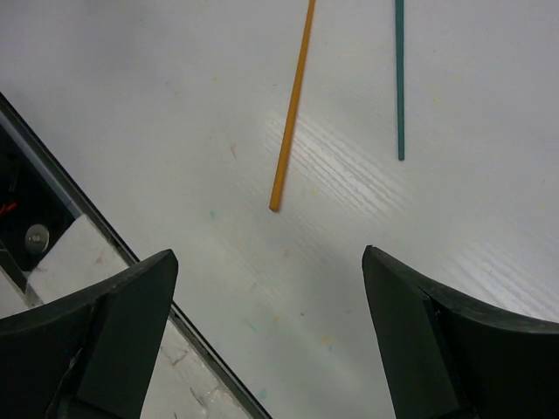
Are you pointing at the orange stick located at <295, 93> closely enough that the miss is under 50 mm?
Yes.
Along the gripper's pointing direction, would the orange stick located at <295, 93> lie beyond a 390 mm advance?
No.
How far must the arm move sideways so the gripper is aligned with the teal stick located at <400, 67>? Answer in a sentence.
I'd say 96 mm to the right.
What forward advance puts the fingertips level with the teal stick located at <400, 67>? Tell me briefly.
Approx. 167 mm.
